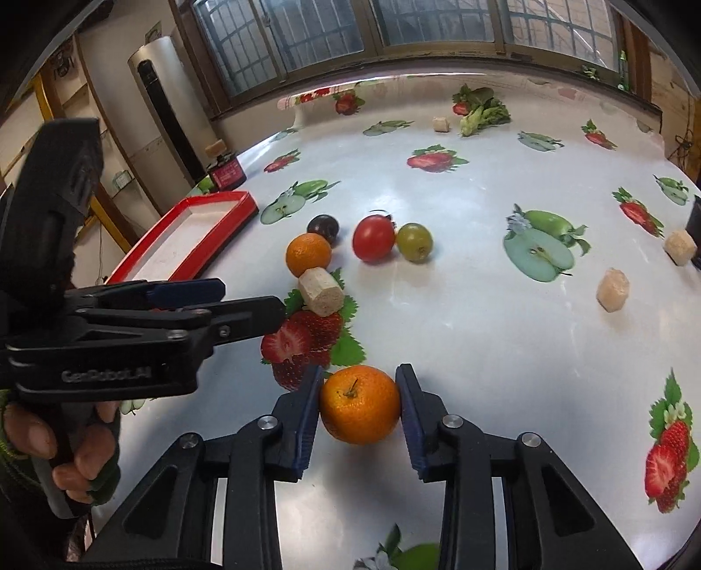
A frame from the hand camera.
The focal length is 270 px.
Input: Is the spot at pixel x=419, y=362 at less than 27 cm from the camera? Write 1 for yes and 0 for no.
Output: 1
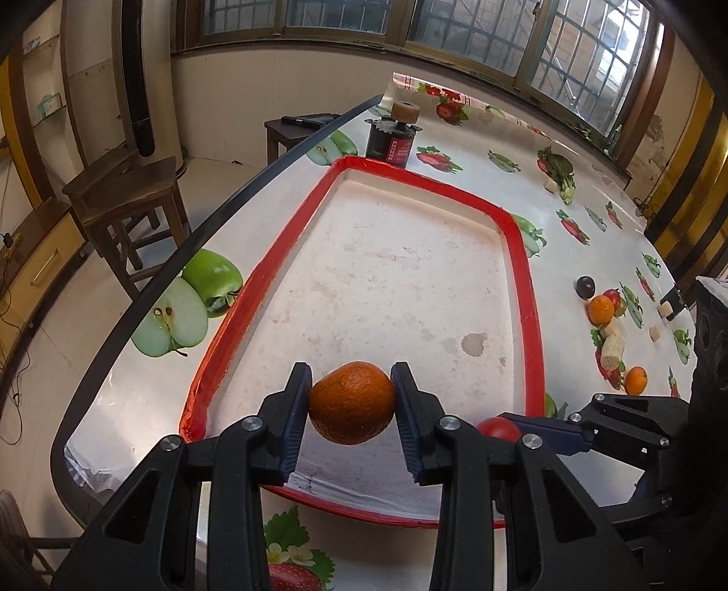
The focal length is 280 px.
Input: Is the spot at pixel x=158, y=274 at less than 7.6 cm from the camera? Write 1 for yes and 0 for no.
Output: 0
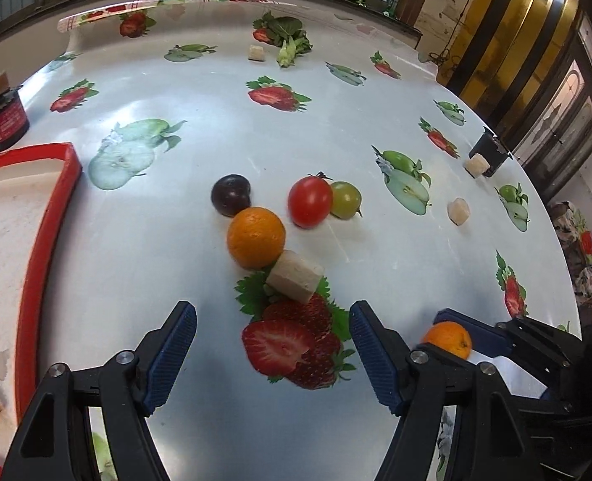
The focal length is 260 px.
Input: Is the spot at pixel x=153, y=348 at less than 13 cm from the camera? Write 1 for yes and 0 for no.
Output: 1
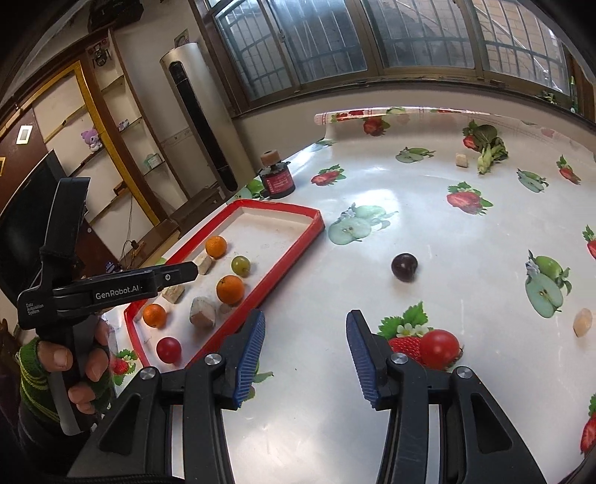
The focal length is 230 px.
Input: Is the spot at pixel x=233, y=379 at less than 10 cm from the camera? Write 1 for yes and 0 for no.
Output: 1
